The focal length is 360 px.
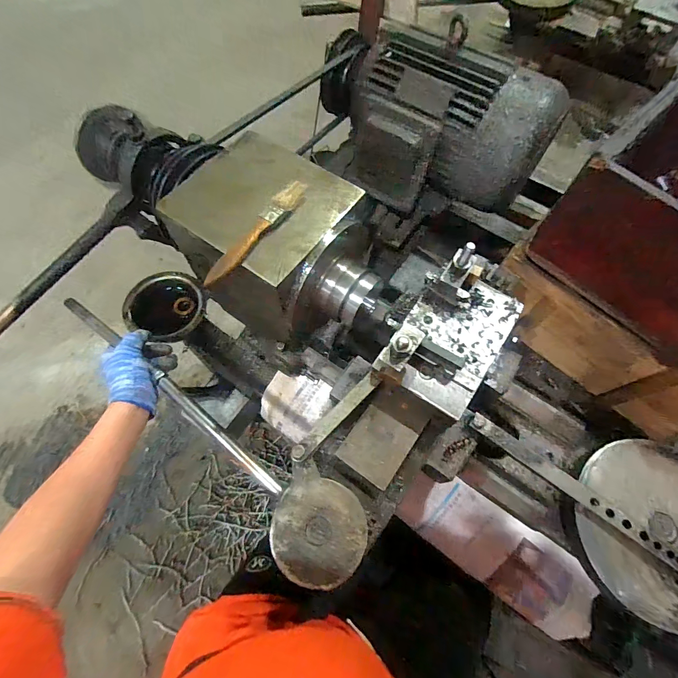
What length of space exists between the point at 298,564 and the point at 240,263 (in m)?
0.302

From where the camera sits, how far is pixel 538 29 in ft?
3.132

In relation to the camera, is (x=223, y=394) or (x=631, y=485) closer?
(x=631, y=485)

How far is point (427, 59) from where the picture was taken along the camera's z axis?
0.526m

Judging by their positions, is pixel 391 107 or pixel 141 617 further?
pixel 141 617

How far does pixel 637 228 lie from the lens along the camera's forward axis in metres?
0.416

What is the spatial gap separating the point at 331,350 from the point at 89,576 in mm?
1177

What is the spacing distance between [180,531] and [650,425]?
124.3 centimetres

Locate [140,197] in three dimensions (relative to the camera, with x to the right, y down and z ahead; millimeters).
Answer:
(-267, -190, 489)

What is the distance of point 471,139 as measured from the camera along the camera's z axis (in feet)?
1.723

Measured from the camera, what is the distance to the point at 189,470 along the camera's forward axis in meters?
1.235

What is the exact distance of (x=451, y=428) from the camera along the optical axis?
1.446ft

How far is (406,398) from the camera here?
0.439m

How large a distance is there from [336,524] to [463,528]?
0.235m

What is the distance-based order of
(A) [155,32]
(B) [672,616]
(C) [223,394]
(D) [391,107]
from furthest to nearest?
(A) [155,32] → (C) [223,394] → (D) [391,107] → (B) [672,616]

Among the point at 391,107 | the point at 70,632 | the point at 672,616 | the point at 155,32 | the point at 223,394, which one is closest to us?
the point at 672,616

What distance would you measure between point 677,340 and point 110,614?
1519mm

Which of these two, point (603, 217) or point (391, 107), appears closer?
point (603, 217)

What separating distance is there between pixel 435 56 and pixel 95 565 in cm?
153.1

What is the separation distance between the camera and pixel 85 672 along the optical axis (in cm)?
104.6

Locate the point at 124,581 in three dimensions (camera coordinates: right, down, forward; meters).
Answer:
(-0.659, 0.744, 1.115)

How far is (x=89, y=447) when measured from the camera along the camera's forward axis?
38.8 cm

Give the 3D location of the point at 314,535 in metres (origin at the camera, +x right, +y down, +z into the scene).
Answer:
(-0.025, 0.201, 0.371)
